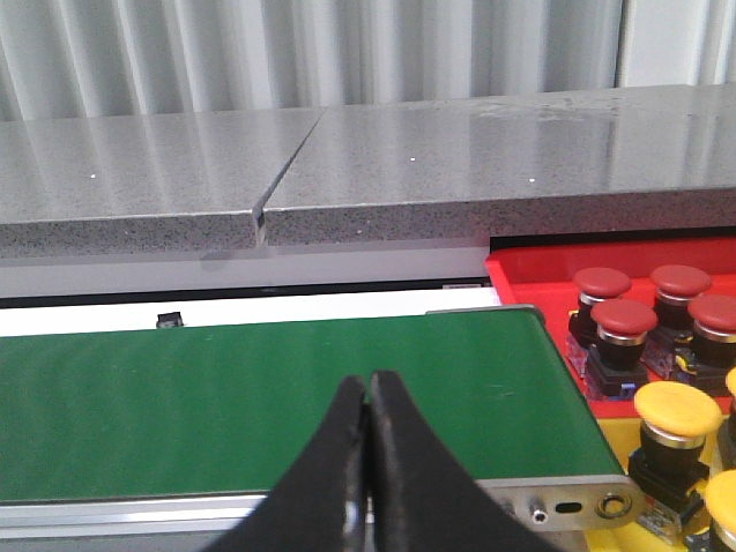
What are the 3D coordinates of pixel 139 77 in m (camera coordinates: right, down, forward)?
(-0.430, -0.373, 1.068)

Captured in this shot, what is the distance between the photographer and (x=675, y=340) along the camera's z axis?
0.40 metres

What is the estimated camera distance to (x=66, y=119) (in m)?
1.08

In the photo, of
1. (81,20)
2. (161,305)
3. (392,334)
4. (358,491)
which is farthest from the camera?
(81,20)

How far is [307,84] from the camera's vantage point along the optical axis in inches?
42.93

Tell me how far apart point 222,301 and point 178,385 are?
245 mm

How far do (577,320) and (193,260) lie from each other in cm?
36.3

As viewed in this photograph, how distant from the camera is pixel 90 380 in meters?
0.35

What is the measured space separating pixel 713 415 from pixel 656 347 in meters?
0.15

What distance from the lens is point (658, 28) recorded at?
39.48 inches

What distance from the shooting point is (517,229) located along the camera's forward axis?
53.1 cm

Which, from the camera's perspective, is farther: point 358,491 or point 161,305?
point 161,305

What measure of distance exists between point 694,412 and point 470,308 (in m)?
0.15

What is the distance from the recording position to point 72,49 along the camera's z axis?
1.04m

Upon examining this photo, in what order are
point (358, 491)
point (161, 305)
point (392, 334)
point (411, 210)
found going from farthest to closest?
1. point (161, 305)
2. point (411, 210)
3. point (392, 334)
4. point (358, 491)

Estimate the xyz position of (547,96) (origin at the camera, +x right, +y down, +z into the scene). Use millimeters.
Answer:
(318, -320, 1012)

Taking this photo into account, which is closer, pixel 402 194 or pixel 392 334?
pixel 392 334

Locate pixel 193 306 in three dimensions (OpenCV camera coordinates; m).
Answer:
(-0.174, 0.030, 0.568)

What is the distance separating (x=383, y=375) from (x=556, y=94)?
102.6 cm

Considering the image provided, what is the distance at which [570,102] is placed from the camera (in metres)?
0.94

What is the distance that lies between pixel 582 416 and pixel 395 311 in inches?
10.25

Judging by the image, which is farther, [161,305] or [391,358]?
[161,305]

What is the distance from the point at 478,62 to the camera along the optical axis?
1049 mm
